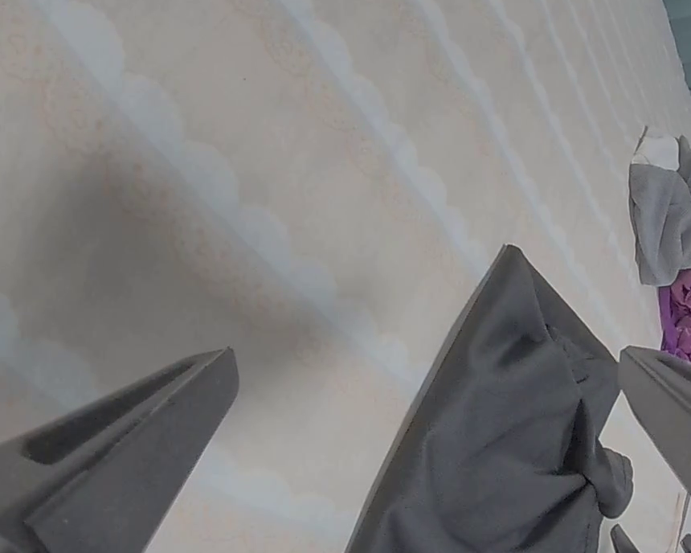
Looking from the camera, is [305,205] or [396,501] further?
[396,501]

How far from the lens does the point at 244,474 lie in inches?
6.16

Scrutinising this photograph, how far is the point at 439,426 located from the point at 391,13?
0.677 ft

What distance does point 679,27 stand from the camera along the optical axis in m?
1.03

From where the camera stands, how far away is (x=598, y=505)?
0.32 meters

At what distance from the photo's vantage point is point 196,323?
0.14m

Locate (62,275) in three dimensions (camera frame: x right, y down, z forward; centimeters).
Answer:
(-8.2, 0.4, 11.4)

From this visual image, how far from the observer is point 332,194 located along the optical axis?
0.558 ft

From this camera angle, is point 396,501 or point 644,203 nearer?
point 396,501

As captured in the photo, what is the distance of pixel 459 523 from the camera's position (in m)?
0.22

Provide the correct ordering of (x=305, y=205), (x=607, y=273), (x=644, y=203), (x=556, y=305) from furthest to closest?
(x=644, y=203) → (x=607, y=273) → (x=556, y=305) → (x=305, y=205)

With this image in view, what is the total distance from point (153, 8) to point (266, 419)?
149mm

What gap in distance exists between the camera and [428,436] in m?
0.20

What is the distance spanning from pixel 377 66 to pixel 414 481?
0.649 ft

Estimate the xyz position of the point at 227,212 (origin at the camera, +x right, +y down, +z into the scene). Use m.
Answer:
(-0.041, -0.021, 0.144)

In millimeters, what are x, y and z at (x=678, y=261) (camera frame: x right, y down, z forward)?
(420, 5, 435)

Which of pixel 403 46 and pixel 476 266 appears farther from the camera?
pixel 476 266

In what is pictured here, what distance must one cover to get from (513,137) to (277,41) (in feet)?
0.58

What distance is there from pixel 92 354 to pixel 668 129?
93.2 cm

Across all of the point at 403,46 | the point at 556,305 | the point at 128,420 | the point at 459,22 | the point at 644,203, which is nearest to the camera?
the point at 128,420

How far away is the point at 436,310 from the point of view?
216 mm

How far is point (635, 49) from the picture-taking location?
48.8 cm

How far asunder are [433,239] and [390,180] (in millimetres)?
41
